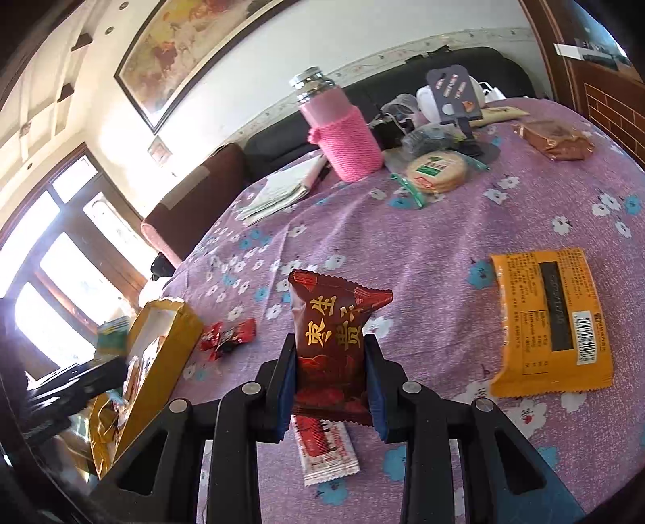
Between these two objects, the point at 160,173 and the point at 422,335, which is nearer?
the point at 422,335

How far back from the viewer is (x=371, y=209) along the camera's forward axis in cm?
27.1

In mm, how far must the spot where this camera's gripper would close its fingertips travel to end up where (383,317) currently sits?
64

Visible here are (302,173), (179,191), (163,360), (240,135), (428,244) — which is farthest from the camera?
(240,135)

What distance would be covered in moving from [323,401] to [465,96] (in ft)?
1.108

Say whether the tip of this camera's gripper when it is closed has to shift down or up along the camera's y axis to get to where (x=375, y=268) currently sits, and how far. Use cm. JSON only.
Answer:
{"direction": "up", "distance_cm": 4.4}

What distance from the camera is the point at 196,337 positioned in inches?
11.35

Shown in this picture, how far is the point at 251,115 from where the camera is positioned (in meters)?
1.496

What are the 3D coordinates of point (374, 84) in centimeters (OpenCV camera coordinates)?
(24.3, -103.8, 101.9)

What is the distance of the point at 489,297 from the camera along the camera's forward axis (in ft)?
0.464

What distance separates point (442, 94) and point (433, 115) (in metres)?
0.135

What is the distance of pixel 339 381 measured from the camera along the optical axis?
9.4 cm

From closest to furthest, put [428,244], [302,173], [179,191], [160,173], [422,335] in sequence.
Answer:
[422,335] < [428,244] < [302,173] < [179,191] < [160,173]

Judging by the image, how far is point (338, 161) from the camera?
33.3cm

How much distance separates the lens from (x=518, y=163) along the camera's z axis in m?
0.198

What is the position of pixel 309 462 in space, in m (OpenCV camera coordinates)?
(-0.012, 0.116, 0.124)

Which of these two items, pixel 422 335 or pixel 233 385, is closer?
pixel 422 335

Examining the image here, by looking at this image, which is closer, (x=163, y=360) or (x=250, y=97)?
(x=163, y=360)

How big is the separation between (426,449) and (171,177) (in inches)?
114.64

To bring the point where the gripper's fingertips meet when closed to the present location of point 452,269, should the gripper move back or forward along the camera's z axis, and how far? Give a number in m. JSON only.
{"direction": "forward", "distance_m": 0.043}

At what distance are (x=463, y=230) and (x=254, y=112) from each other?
6.113 ft

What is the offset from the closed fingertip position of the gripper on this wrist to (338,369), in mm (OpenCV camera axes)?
(3, 0, -35)

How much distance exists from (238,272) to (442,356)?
0.302m

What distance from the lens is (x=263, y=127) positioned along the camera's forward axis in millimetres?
1550

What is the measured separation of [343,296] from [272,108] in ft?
5.986

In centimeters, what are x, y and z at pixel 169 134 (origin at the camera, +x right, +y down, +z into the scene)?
(-150.1, -134.7, 168.9)

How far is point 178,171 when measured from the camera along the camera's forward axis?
204.6 cm
